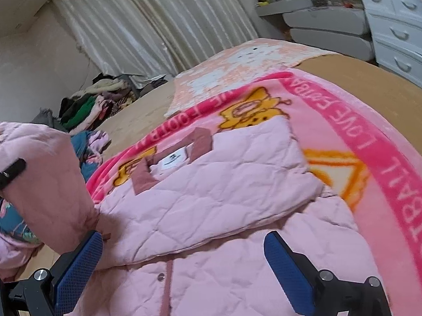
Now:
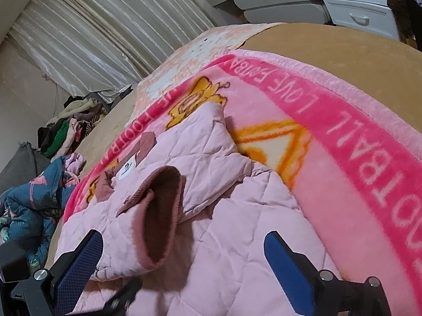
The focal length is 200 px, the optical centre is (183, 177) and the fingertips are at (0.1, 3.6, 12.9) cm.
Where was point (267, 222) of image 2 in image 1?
[338, 240]
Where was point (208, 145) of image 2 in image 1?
[287, 159]
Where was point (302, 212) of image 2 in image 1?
[362, 236]
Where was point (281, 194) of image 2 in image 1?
[349, 218]
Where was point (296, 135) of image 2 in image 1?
[357, 169]
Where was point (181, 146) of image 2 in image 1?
[258, 153]
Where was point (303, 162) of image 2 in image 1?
[363, 194]
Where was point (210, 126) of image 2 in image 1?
[288, 141]
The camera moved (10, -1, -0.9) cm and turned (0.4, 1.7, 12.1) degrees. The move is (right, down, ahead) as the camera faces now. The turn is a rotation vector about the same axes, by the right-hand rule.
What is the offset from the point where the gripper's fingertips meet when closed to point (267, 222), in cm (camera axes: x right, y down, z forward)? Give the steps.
Same point in image 1: (338, 240)
Lens distortion: too large to triangulate
Estimated depth ≈ 18.1 cm
Right of the camera ≈ 8.3 cm
Down from the camera ≈ 4.5 cm
Offset = (right, down, depth) - fingertips = (8.3, 4.5, 18.1) - (0.1, 3.6, 12.9) = (8.2, 0.9, 5.2) cm
Between the fingers? no
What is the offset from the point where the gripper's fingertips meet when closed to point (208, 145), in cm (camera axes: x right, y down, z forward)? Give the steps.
Same point in image 1: (287, 159)
Lens distortion: too large to triangulate
Estimated depth ≈ 28.2 cm
Right of the camera ≈ 3.6 cm
Down from the camera ≈ -4.7 cm
Offset = (right, down, depth) - fingertips = (3.6, -4.7, 28.2) - (0.1, 3.6, 12.9) = (3.5, -8.3, 15.3) cm
Between the fingers? no
